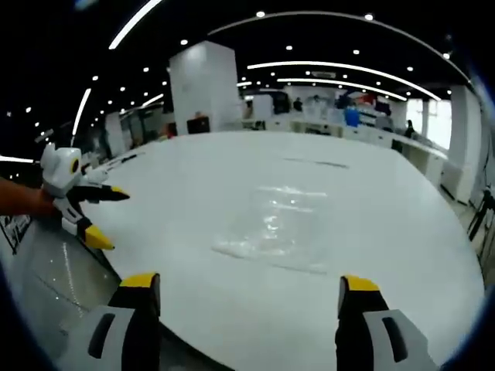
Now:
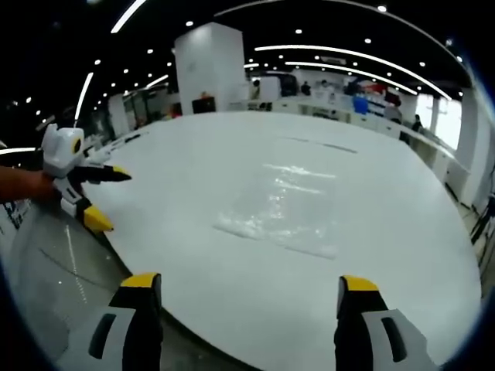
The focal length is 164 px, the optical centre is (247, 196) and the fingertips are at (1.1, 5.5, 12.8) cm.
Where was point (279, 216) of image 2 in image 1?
[273, 235]
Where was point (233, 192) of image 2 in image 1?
[229, 213]
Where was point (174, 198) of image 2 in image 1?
[171, 219]
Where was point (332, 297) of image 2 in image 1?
[331, 301]
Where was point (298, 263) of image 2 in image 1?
[292, 280]
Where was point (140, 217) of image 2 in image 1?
[138, 237]
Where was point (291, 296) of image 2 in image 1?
[286, 310]
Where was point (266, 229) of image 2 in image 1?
[261, 249]
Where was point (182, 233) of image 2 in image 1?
[180, 254]
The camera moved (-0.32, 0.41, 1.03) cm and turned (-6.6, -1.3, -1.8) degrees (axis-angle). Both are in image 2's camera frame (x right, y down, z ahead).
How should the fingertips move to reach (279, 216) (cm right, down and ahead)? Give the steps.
Match in image 1: (273, 235)
Lens distortion: small
With the camera's turn undone = (273, 235) rotated by (6.6, 1.3, 1.8) degrees = (275, 216)
Shift in x = 275 − 279 = -4 px, too small to triangulate
Estimated depth ≈ 24.1 cm
Right of the camera = (x − centre x) × depth / focal length = (279 − 247) × 24.1 / 164 = 4.7 cm
Down from the camera = (y − centre y) × depth / focal length = (216 − 196) × 24.1 / 164 = 2.9 cm
From the fingertips = (right, down, depth) − fingertips = (4.7, 2.9, 24.1) − (1.1, 5.5, 12.8) = (3.6, -2.6, 11.3) cm
Between the fingers? no
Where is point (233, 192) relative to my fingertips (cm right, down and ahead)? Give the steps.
Match in image 1: (229, 213)
Lens distortion: small
With the camera's turn undone = (229, 213) rotated by (6.6, 1.3, 1.8) degrees = (233, 194)
Shift in y = 194 − 192 = 2 px, too small to triangulate
Estimated depth ≈ 29.8 cm
Right of the camera ≈ -2.5 cm
Down from the camera ≈ -0.9 cm
From the fingertips = (right, down, depth) − fingertips = (-2.5, -0.9, 29.8) − (1.1, 5.5, 12.8) = (-3.6, -6.4, 17.0) cm
Between the fingers? no
